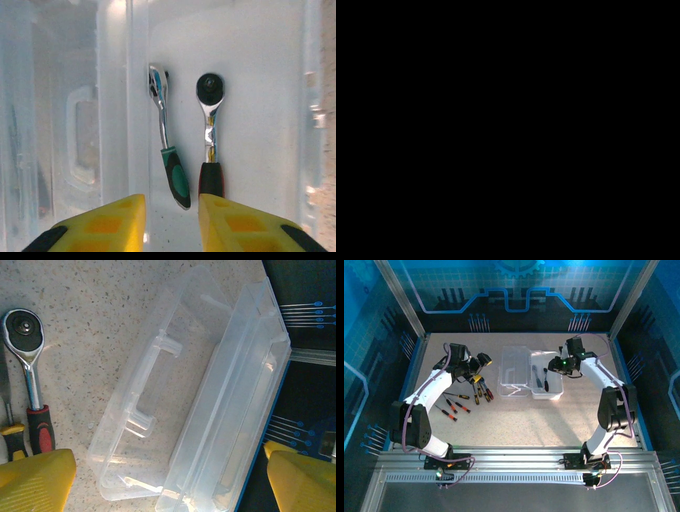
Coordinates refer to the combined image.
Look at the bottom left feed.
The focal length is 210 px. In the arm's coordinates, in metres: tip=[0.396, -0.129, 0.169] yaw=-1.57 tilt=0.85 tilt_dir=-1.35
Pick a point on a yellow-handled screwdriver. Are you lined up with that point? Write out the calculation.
Yellow-handled screwdriver: pixel (13, 436)
Spot straight below the gripper: (51, 388)
Offset right in the image: about -0.039 m
Offset up in the image: about -0.031 m
Image right, in the arm's axes = (cos(yaw), sin(yaw)) = (cos(-1.57), sin(-1.57)) = (0.001, -1.000)
Image up, in the arm's axes = (-sin(yaw), cos(yaw)) = (1.000, 0.001)
Move = offset right * image right + offset up * image up = -0.039 * (0.001, -1.000) + (-0.031) * (1.000, 0.001) = (-0.031, 0.039) m
Goal = tip + move = (0.396, -0.129) + (-0.031, 0.039) = (0.365, -0.090) m
Distance to move = sqrt((-0.031)^2 + 0.039^2) = 0.050 m
Lined up (within 0.02 m)? 0.050 >= 0.02, so no
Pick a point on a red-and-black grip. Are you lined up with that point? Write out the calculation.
Red-and-black grip: pixel (41, 430)
Spot straight below the gripper: (51, 388)
Offset right in the image: about -0.019 m
Offset up in the image: about -0.031 m
Image right, in the arm's axes = (cos(yaw), sin(yaw)) = (cos(-1.57), sin(-1.57)) = (0.001, -1.000)
Image up, in the arm's axes = (-sin(yaw), cos(yaw)) = (1.000, 0.001)
Move = offset right * image right + offset up * image up = -0.019 * (0.001, -1.000) + (-0.031) * (1.000, 0.001) = (-0.031, 0.019) m
Goal = tip + move = (0.396, -0.129) + (-0.031, 0.019) = (0.365, -0.110) m
Distance to move = sqrt((-0.031)^2 + 0.019^2) = 0.036 m
Lined up (within 0.02 m)? 0.036 >= 0.02, so no
